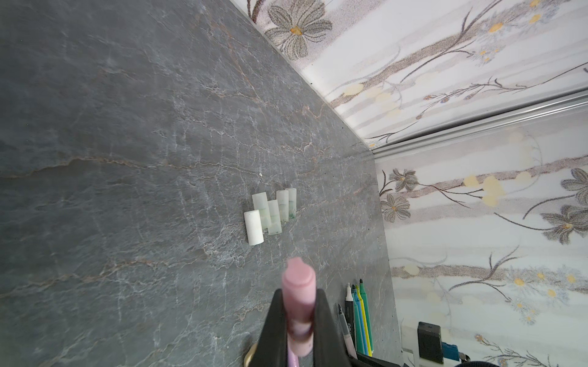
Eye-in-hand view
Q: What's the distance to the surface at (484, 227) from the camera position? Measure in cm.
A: Roughly 62.9 cm.
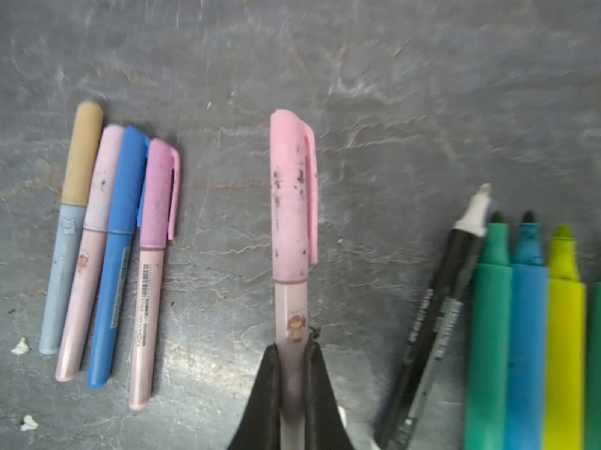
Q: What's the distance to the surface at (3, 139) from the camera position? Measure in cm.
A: Roughly 15.8 cm.
